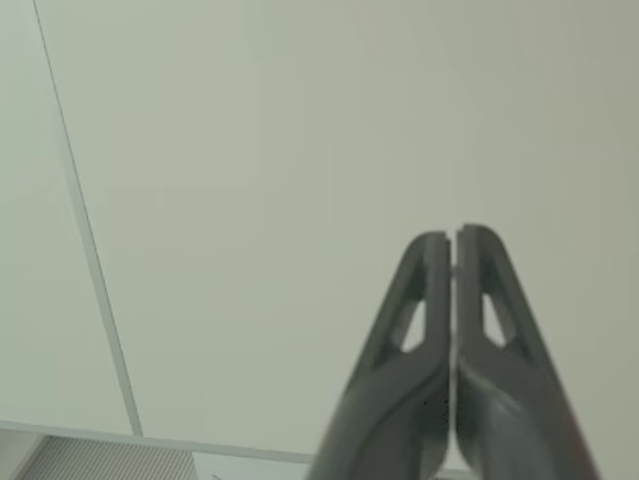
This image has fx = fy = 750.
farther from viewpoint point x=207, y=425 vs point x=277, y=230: point x=207, y=425
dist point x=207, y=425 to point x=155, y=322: 20.3 centimetres
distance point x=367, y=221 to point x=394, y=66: 21.7 centimetres
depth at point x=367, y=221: 97.0 centimetres
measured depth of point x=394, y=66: 84.6 centimetres
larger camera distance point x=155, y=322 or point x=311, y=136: point x=155, y=322
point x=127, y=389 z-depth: 120.4 centimetres
